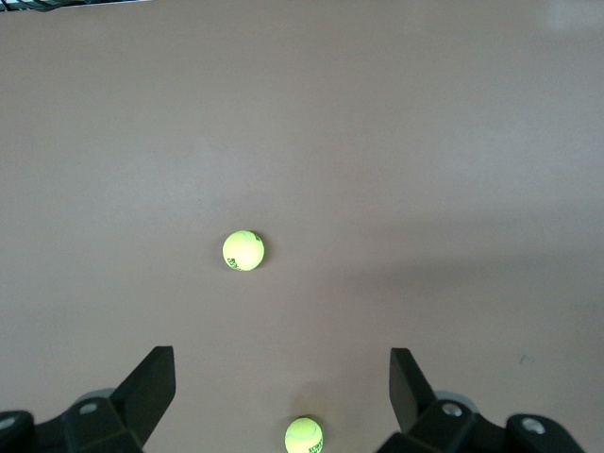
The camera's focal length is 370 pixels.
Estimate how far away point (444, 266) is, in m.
0.652
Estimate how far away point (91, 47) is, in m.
0.621
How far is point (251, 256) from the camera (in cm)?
60.0
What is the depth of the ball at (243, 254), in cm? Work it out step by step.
Real span ~ 6.5 cm
Edges: (243, 230), (243, 270)
Apparent span = 270 - 230 = 40 px
Depth = focal length * real span / apparent span = 370 * 6.5 / 40 = 60.1 cm
